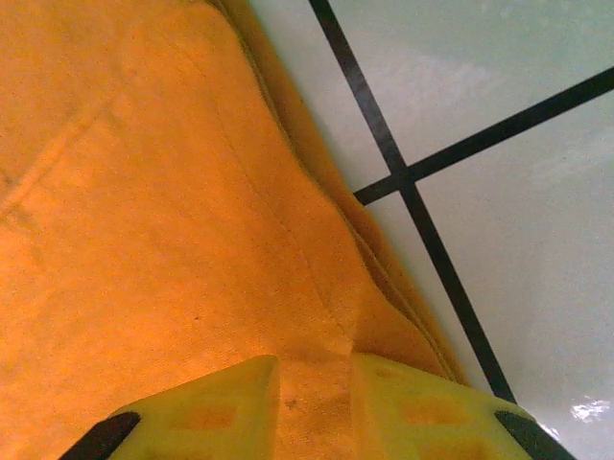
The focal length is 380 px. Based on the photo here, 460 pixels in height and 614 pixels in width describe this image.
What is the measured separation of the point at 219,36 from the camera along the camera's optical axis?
9.4cm

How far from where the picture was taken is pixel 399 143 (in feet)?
0.281

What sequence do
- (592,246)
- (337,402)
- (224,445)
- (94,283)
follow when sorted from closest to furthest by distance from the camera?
1. (224,445)
2. (592,246)
3. (337,402)
4. (94,283)

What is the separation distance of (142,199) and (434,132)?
0.086 metres

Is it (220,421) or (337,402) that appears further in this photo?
(337,402)

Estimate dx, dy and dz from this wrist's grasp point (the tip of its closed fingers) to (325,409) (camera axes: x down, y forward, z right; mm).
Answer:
(15, 14, 3)

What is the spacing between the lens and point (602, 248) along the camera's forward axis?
2.99 inches

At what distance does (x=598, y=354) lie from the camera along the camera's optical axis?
0.261ft

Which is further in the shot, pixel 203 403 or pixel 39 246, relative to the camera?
pixel 39 246

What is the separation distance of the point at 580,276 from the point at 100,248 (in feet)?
0.443

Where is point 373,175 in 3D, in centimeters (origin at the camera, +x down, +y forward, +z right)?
(-1.4, 8.9, 1.6)

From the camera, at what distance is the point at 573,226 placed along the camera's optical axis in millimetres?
77

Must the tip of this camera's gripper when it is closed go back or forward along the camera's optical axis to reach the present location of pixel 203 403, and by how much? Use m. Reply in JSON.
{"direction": "back", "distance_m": 0.023}

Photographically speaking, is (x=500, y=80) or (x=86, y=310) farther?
(x=86, y=310)

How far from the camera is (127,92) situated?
0.110 m

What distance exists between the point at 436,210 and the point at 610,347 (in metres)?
0.045

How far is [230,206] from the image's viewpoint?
0.344 feet

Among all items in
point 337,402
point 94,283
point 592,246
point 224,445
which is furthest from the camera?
point 94,283

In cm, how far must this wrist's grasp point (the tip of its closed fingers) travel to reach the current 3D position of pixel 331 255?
2.9

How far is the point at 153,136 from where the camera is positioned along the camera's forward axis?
110mm

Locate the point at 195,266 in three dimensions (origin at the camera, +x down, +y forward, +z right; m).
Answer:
(0.010, 0.114, -0.034)

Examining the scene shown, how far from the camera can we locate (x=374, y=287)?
92 mm

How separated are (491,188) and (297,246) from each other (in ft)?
0.157

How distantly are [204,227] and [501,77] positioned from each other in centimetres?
8.2

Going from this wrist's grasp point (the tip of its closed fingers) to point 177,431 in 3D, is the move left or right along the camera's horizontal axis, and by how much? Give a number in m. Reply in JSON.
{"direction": "left", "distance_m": 0.022}

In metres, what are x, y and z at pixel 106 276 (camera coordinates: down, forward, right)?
(0.014, 0.127, -0.068)

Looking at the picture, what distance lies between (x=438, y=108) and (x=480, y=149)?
0.49 inches
